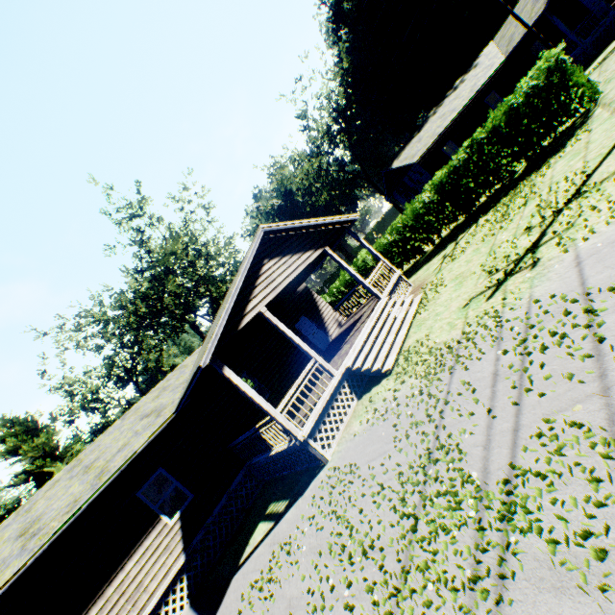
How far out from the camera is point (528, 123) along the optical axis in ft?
42.3

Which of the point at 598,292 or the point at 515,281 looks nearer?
the point at 598,292

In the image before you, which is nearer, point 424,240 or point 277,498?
point 277,498

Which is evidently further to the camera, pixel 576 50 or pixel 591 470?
pixel 576 50

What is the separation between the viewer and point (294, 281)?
42.9 feet

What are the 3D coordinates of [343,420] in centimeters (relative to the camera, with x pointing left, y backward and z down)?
(-114, -975, 358)

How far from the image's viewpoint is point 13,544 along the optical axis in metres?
9.20

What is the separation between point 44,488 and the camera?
12.6 metres

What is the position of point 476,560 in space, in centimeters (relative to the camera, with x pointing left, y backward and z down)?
(-191, -348, 287)

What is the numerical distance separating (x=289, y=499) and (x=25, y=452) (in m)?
37.1

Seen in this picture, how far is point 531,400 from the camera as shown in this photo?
4.50 meters

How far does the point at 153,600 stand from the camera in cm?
916

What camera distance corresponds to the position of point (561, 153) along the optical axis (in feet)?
37.1

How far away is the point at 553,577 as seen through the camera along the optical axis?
9.36ft

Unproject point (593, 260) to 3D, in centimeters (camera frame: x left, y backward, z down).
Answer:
(-520, -559, -85)

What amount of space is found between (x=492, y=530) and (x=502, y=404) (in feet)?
6.35

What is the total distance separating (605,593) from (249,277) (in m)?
10.1

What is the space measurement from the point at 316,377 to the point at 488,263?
7991mm

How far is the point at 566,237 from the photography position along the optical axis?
22.5ft

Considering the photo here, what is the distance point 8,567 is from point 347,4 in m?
58.0

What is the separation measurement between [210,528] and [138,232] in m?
33.3

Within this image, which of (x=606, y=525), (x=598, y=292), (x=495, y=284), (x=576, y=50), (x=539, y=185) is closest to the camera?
(x=606, y=525)

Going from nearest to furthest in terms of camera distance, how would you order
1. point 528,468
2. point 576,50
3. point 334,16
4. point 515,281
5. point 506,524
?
1. point 506,524
2. point 528,468
3. point 515,281
4. point 576,50
5. point 334,16
